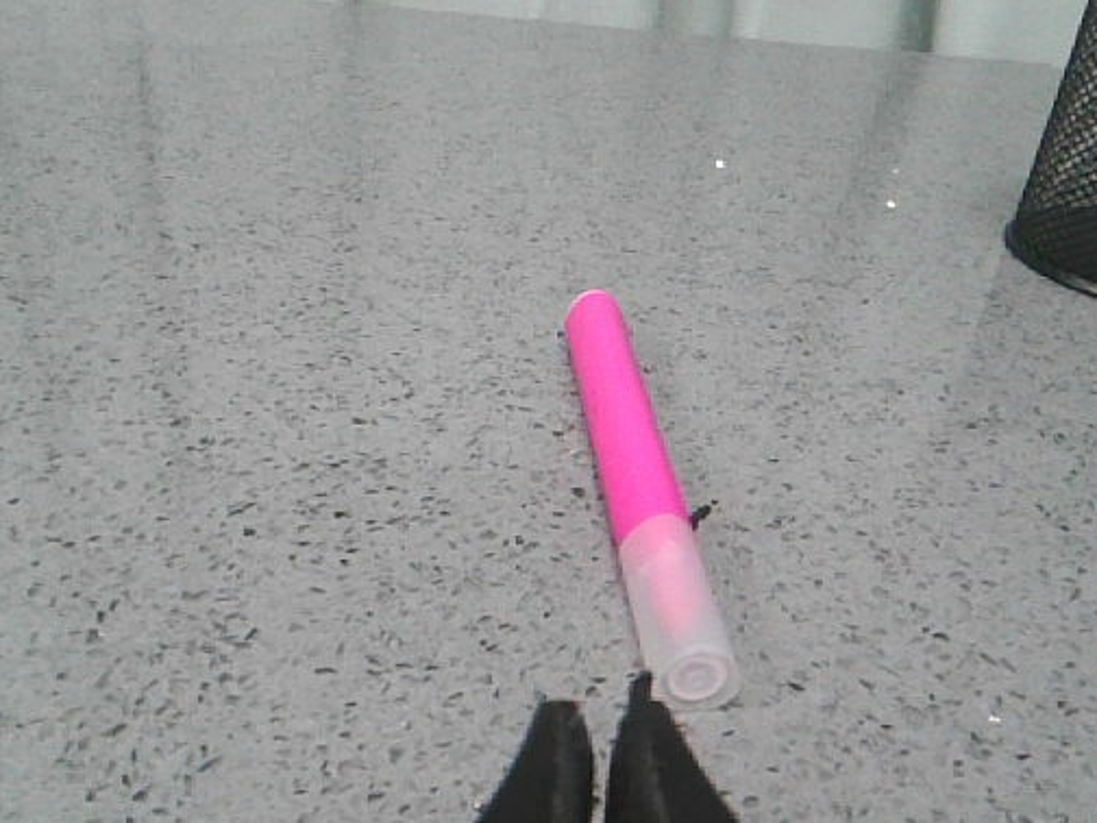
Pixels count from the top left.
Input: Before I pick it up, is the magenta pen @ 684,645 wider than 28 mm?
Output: no
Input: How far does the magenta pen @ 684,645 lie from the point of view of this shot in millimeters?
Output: 185
